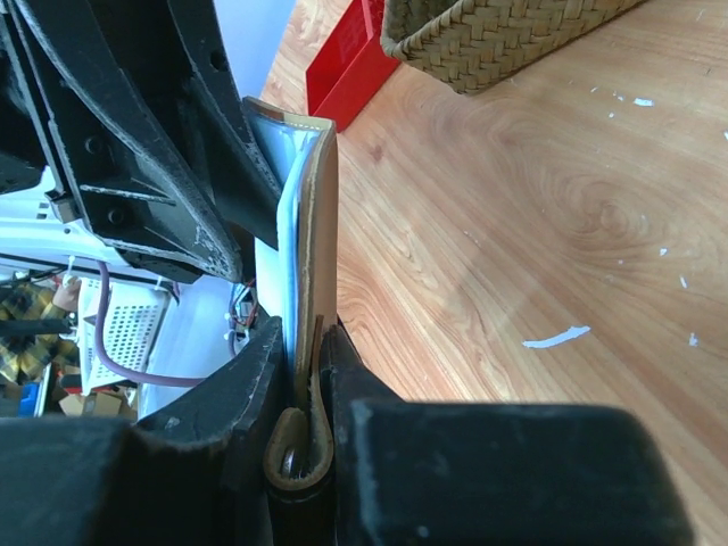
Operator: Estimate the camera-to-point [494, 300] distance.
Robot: From the lens, point [494, 300] is about 0.258 m away.
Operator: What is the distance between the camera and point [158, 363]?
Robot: The distance between the lens and point [158, 363] is 0.855 m.
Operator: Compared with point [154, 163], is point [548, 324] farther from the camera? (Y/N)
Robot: Y
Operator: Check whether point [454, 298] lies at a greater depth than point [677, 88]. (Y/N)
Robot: Y
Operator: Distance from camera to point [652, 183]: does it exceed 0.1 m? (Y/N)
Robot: Y
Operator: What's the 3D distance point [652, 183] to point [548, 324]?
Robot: Between point [652, 183] and point [548, 324], the distance is 0.072 m.
